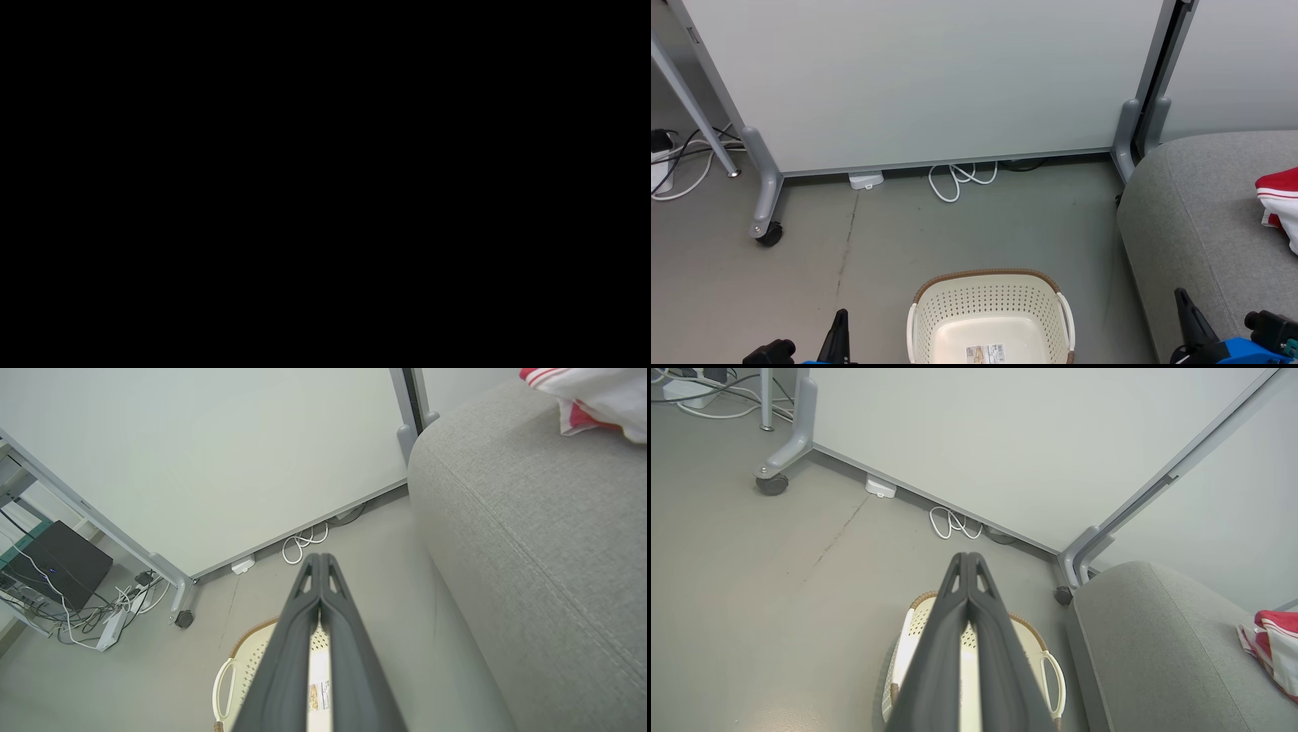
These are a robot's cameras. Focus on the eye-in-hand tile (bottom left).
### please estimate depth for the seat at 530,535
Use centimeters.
20.3 cm

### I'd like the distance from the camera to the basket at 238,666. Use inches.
20.0 in

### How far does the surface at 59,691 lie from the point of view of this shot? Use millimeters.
1019 mm

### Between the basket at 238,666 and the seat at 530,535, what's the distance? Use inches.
21.0 in

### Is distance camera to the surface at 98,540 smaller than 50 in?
No

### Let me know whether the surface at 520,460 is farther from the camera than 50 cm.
No

